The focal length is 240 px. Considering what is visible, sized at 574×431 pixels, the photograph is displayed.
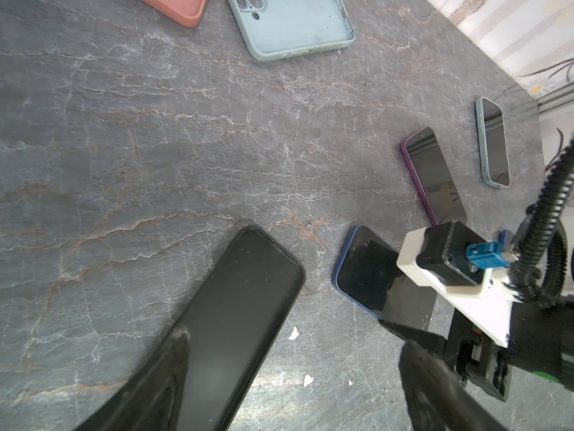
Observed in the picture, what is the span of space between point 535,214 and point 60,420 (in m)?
0.288

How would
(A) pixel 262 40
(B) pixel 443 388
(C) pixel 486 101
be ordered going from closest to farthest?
(B) pixel 443 388 → (A) pixel 262 40 → (C) pixel 486 101

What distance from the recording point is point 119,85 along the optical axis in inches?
7.30

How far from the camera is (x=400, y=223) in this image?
30.0cm

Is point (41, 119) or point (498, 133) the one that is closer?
point (41, 119)

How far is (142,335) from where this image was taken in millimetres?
172

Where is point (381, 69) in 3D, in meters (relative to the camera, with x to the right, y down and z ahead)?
(0.130, -0.186, 0.323)

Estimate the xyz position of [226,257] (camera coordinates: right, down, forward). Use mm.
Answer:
(-48, 32, 199)

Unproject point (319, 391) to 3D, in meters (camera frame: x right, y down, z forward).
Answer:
(0.031, 0.151, 0.224)

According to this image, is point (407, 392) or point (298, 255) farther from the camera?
point (298, 255)

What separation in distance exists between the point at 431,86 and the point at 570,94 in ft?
1.712

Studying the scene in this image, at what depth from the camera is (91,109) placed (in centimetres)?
17.6

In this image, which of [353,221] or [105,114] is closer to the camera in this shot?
[105,114]

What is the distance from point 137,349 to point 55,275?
67 millimetres

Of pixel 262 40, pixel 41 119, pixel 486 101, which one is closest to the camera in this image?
pixel 41 119

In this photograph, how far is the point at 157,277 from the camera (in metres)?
0.181

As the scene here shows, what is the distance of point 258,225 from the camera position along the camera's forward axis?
0.218 meters

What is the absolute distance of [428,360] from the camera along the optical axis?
7.8cm

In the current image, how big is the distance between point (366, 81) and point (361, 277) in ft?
0.752

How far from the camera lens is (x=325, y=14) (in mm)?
286

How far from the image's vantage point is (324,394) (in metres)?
0.226

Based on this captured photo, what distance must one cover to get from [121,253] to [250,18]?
0.758 feet

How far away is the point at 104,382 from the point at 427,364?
0.191 meters
